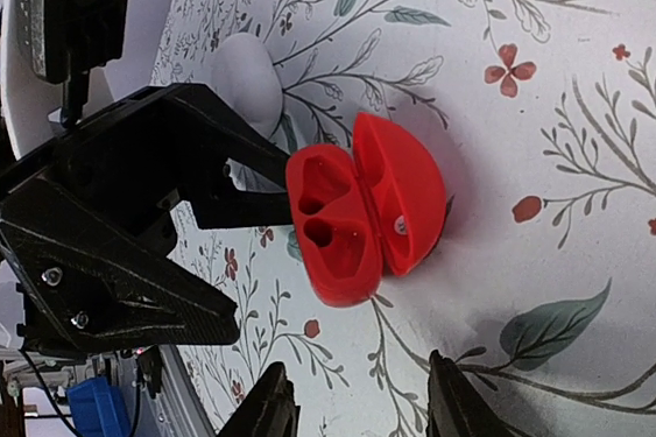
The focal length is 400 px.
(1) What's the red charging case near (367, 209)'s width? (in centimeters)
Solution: 4.3 cm
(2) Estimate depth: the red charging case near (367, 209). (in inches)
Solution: 4.2 in
